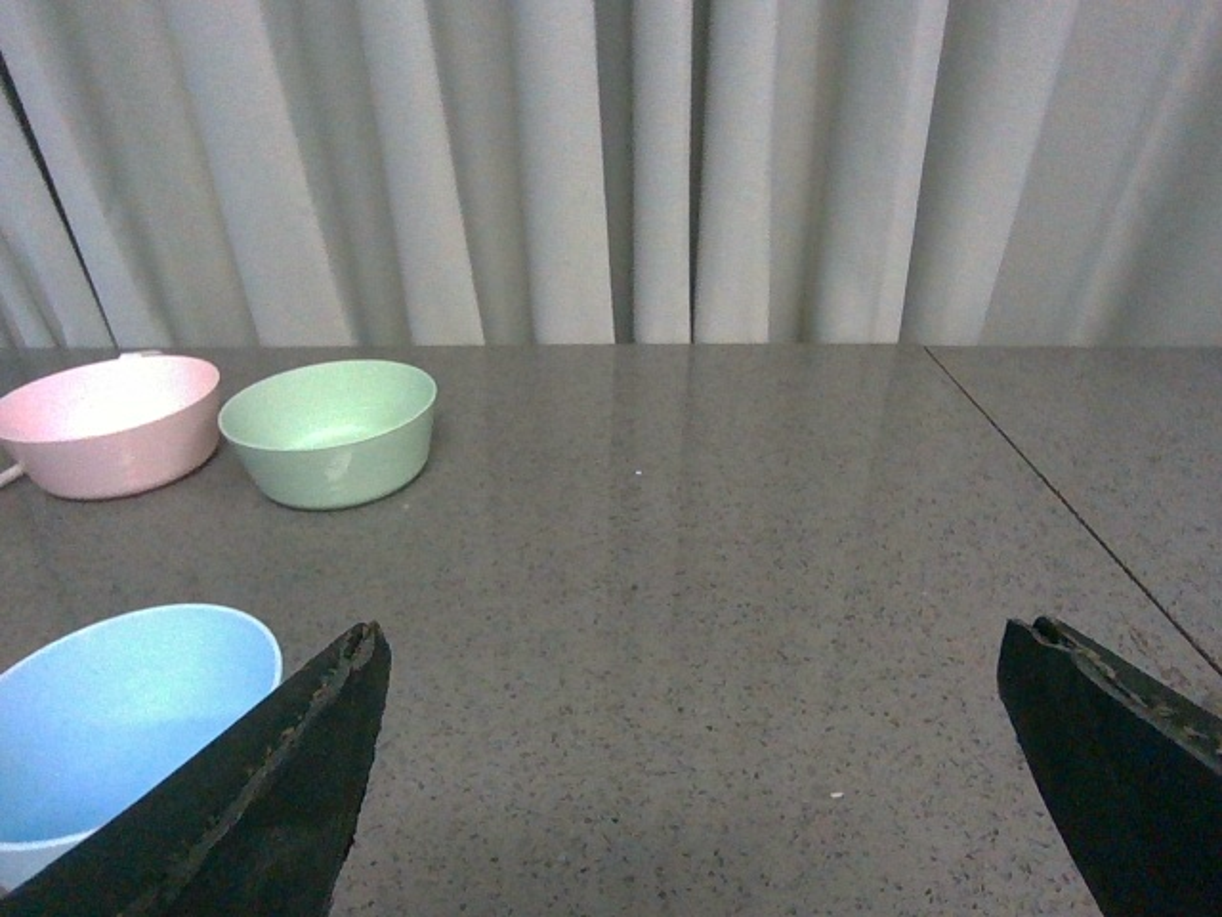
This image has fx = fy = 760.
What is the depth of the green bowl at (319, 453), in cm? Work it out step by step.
True size ≈ 10.1 cm
Edge pixels: (236, 449), (432, 421)
Apparent size = sqrt((432 - 236)^2 + (449 - 421)^2) = 198 px
Depth = focal length * true size / apparent size = 760 * 10.1 / 198 = 38.8 cm
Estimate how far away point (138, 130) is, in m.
0.578
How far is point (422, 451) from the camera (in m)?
0.438
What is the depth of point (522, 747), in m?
0.275
